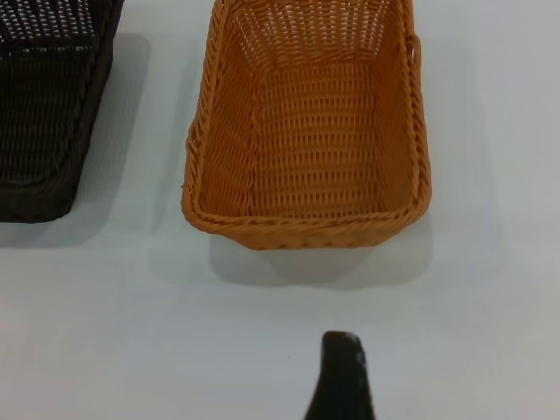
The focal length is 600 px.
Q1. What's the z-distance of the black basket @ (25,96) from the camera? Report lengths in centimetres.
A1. approx. 67.4 cm

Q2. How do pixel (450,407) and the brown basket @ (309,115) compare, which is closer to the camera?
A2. pixel (450,407)

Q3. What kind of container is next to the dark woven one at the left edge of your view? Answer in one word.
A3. Basket

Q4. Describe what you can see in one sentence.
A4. An empty orange-brown woven basket sits on a white surface beside a darker woven basket that is partly out of view, with a blurry dark object at the bottom edge.

